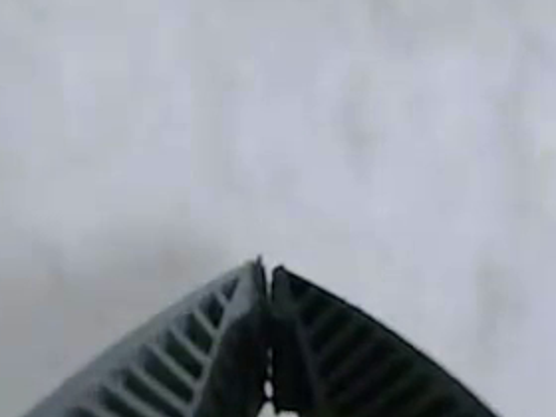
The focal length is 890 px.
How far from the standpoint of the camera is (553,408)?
0.136 m

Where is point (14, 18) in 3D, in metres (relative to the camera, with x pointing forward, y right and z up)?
(0.158, -0.046, 0.033)

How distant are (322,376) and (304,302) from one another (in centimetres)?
1.5

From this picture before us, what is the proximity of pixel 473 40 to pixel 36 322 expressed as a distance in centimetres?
8.5

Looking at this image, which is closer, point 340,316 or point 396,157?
point 340,316

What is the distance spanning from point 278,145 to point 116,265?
0.108 ft

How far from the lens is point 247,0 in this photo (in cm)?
15.1

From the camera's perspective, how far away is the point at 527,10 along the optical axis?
142 mm

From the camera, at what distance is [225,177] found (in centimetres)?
14.8

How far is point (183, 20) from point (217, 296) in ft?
0.178

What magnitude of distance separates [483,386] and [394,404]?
39mm

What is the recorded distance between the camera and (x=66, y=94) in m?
0.155

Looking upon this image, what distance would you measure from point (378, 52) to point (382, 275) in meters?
0.036

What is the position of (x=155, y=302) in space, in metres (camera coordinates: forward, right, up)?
(0.148, -0.020, -0.015)

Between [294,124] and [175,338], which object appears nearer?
[175,338]

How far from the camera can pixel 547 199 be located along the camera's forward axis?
0.139 metres

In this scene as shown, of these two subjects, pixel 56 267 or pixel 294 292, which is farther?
pixel 56 267

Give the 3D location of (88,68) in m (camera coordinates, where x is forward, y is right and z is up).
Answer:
(0.154, -0.033, 0.024)

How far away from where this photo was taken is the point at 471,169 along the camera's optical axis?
14.1 cm

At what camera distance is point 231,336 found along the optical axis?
0.115 m

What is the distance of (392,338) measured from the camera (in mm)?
112
